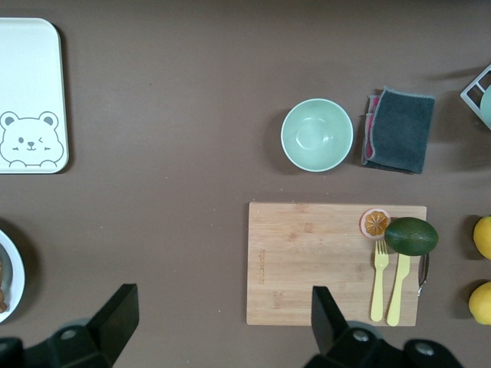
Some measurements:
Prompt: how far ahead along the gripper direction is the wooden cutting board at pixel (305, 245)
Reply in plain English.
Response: Depth-wise, along the approach, the wooden cutting board at pixel (305, 245) lies in front of the fingers by 37.7 cm.

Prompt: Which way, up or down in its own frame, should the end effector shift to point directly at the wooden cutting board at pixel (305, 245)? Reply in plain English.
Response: In the gripper's own frame, the vertical direction toward the wooden cutting board at pixel (305, 245) is down.

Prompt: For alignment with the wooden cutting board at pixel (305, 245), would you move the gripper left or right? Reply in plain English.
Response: Relative to the gripper, the wooden cutting board at pixel (305, 245) is on the right.

